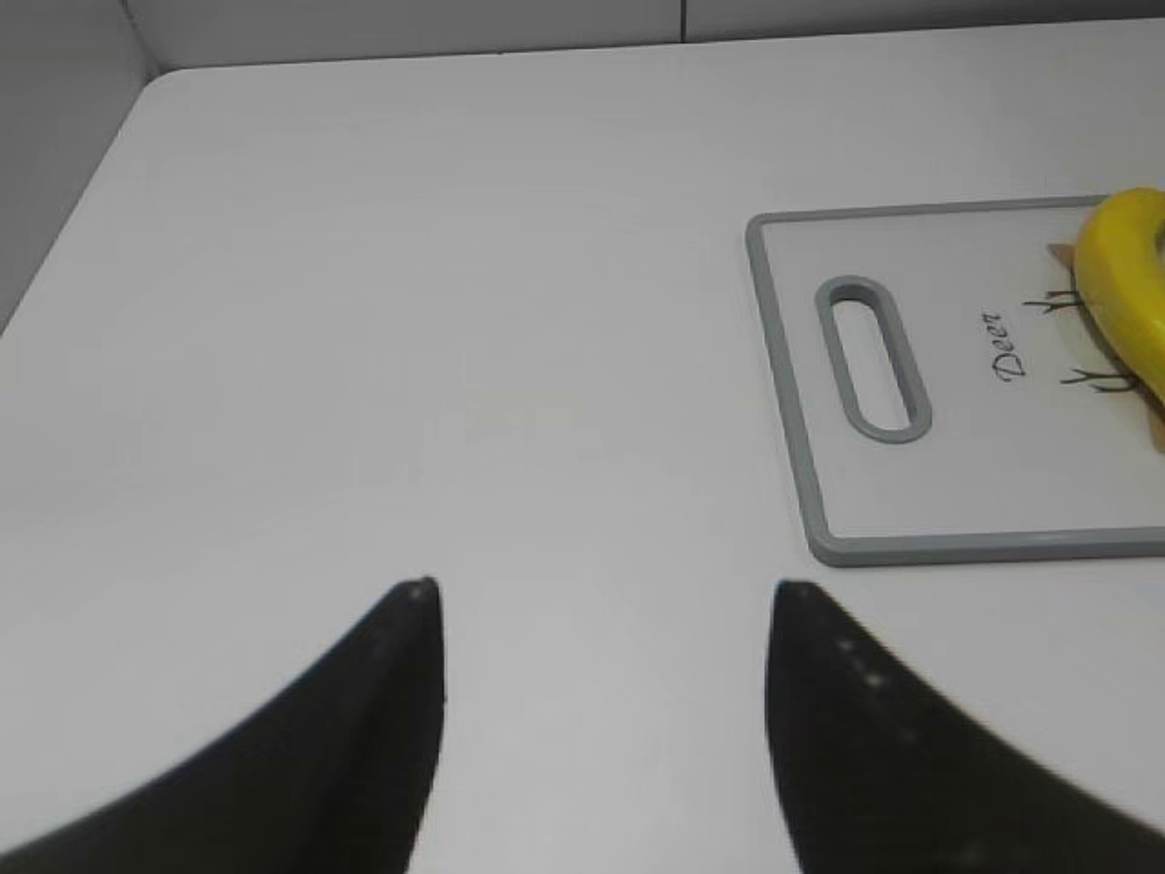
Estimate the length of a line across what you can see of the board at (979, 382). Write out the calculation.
Real size: about 16.5 cm
Edge pixels: (776, 393), (1129, 375)
Size in the image = sqrt((1129 - 776)^2 + (393 - 375)^2) = 353 px
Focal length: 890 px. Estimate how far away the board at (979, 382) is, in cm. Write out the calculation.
Distance from the camera = focal length * real size / size in the image = 890 * 16.5 / 353 = 41.6 cm
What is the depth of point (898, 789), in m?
0.074
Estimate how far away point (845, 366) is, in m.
0.441
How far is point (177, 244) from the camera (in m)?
0.534
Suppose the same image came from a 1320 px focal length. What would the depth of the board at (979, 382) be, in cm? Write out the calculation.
Distance from the camera = focal length * real size / size in the image = 1320 * 16.5 / 353 = 61.7 cm
